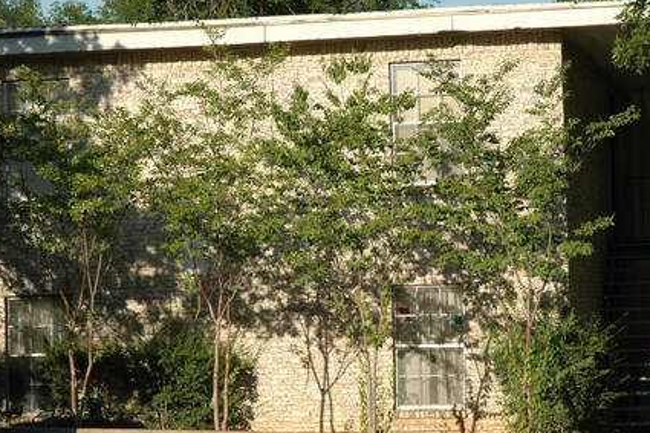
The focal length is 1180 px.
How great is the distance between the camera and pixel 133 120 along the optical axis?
17994mm

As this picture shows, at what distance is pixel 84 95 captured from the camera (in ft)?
65.5

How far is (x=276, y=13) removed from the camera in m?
40.4

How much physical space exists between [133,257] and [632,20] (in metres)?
8.88

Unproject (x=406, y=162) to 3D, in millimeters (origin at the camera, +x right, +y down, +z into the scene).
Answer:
(1163, -768, 16907)

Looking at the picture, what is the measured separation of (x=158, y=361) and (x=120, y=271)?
6.38 feet

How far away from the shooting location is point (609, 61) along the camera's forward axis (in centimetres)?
2119

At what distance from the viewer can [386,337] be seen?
57.4 ft

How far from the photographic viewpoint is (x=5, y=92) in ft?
67.5

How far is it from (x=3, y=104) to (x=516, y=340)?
31.8 ft

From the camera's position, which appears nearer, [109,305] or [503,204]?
[503,204]

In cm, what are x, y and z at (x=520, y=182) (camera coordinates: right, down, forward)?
(281, -48, 1694)

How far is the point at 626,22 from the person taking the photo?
1753 cm

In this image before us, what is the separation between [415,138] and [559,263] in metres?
2.74

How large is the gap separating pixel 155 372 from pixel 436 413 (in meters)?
4.53

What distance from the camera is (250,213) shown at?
18616 mm

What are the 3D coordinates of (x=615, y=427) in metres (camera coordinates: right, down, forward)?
(4.71, 3.42, 19.14)

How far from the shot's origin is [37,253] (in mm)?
20190

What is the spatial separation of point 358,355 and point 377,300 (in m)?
0.95
